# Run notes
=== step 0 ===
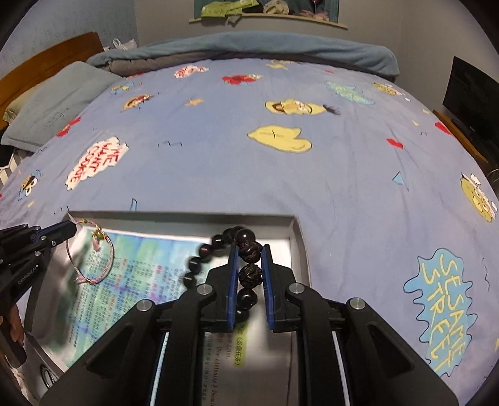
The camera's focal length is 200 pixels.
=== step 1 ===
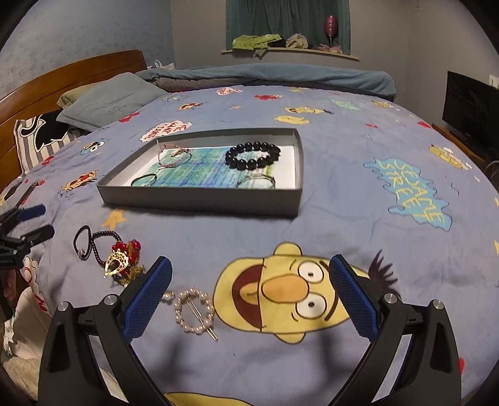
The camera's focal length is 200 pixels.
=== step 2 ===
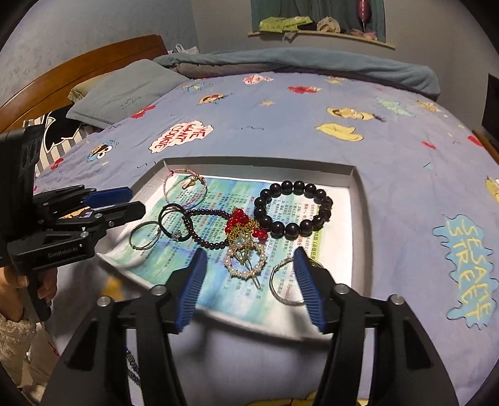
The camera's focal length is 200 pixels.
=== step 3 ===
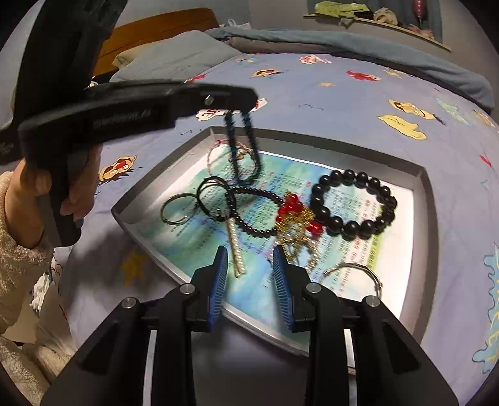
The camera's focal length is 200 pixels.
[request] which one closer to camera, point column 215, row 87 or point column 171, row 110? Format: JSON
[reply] {"answer": "point column 171, row 110"}
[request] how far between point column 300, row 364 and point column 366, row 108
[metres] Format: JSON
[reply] {"answer_m": 0.417}
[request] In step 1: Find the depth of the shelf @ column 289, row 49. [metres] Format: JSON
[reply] {"answer_m": 1.703}
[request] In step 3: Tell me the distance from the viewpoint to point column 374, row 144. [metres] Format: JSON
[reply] {"answer_m": 0.227}
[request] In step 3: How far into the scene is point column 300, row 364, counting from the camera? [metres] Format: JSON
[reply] {"answer_m": 0.090}
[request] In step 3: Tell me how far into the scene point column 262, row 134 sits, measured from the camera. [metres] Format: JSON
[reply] {"answer_m": 0.239}
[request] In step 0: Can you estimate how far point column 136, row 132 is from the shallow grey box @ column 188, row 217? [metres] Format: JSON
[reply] {"answer_m": 0.309}
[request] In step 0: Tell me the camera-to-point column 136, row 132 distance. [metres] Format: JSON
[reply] {"answer_m": 0.349}
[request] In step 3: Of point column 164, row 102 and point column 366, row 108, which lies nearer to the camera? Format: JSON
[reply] {"answer": "point column 164, row 102"}
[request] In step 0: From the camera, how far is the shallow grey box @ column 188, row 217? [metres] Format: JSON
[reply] {"answer_m": 0.166}
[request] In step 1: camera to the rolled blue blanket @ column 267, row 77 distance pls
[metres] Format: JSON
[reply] {"answer_m": 1.035}
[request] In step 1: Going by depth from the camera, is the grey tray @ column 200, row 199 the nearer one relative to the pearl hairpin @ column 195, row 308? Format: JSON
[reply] {"answer": false}
